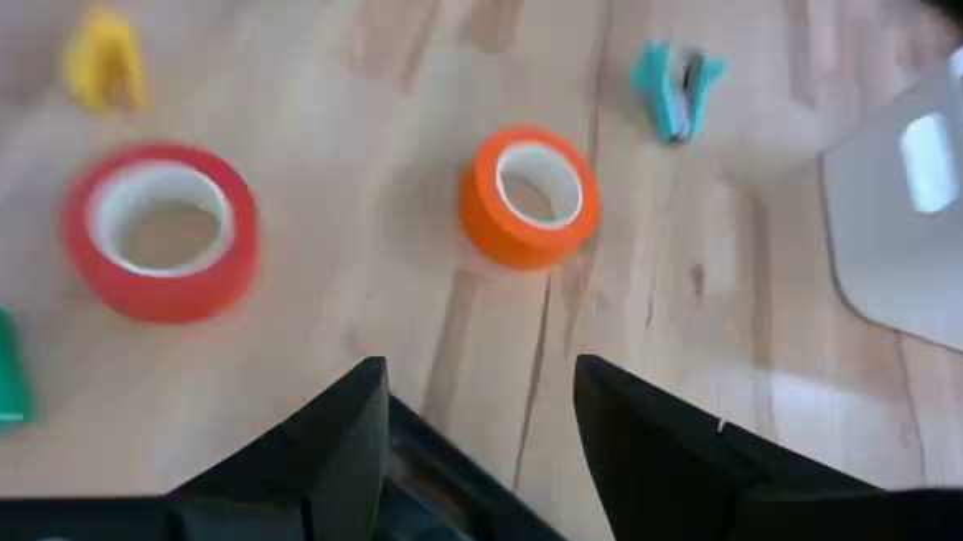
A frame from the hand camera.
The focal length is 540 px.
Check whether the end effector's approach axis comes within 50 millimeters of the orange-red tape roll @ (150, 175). No
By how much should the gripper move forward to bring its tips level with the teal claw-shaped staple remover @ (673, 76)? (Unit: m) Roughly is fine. Approximately 0.23 meters
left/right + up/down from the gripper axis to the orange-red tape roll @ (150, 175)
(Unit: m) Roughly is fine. 0.12 meters to the left, 0.03 meters up
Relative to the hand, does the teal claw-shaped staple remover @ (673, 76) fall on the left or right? Right
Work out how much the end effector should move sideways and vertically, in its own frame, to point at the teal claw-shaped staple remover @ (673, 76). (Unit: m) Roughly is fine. 0.12 meters to the right, 0.07 meters up
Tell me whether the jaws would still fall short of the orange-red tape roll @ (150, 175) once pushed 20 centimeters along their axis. No
